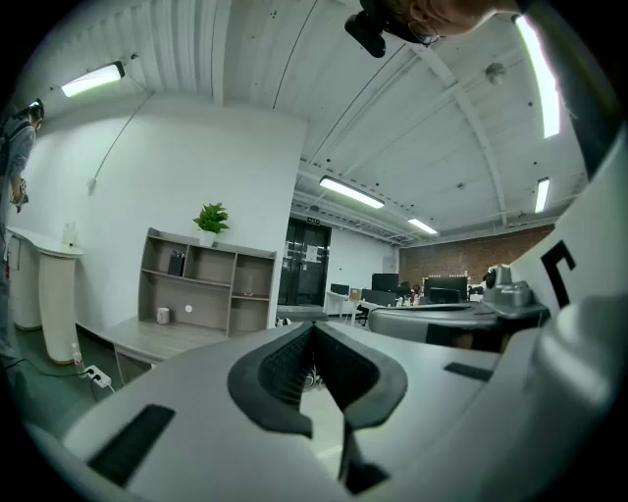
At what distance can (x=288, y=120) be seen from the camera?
1.282m

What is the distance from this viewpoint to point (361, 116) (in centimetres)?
126.8

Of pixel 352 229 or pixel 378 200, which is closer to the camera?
pixel 378 200

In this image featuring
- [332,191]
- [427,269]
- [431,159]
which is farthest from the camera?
[427,269]

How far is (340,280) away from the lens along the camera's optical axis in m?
4.314

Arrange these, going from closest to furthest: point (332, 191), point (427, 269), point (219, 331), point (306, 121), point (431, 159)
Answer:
point (219, 331) → point (306, 121) → point (431, 159) → point (332, 191) → point (427, 269)

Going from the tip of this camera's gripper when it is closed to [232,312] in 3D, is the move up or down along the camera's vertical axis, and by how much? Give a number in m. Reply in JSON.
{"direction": "down", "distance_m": 0.377}

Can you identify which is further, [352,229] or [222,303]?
[352,229]

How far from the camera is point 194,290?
82.8cm

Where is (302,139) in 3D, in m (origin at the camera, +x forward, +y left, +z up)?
(1.321, 0.117, 1.155)

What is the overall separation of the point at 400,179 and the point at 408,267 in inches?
150.56

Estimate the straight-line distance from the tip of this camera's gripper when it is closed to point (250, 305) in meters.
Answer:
1.035

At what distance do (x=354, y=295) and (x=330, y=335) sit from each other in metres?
3.141

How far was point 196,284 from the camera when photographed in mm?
838

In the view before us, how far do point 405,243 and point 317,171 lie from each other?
4578mm

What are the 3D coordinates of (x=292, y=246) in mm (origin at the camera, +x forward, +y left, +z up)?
(4046, 582, 118)

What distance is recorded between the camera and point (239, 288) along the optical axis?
958 mm

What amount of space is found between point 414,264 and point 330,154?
188.06 inches

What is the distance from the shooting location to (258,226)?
3.489ft

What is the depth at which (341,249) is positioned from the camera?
4.437 meters

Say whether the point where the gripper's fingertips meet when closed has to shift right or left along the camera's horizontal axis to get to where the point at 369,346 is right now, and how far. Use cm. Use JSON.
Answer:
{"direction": "right", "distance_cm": 2.0}

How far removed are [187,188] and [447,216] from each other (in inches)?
187.76

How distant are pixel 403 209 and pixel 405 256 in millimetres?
2714

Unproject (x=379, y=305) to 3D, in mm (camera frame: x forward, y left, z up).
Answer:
(2437, -1166, -979)

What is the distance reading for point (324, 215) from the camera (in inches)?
156.89

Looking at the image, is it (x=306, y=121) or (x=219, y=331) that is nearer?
(x=219, y=331)

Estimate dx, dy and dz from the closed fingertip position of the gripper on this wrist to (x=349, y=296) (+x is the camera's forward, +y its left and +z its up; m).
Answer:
(2.997, -0.773, -0.949)
